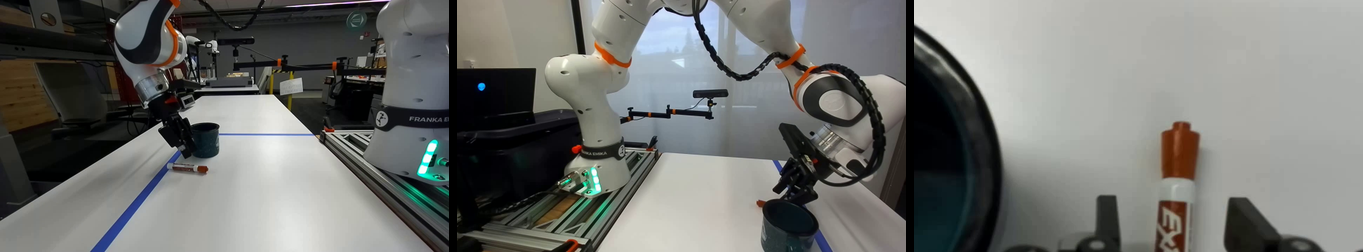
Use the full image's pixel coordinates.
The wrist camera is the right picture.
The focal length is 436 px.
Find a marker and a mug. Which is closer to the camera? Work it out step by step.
Marker: at (1179, 156), depth ≈ 21.2 cm
Mug: at (978, 156), depth ≈ 11.8 cm
Depths: 11.8 < 21.2
Closer: mug
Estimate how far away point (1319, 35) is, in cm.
24.5
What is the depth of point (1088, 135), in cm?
22.1
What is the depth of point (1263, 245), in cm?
13.4
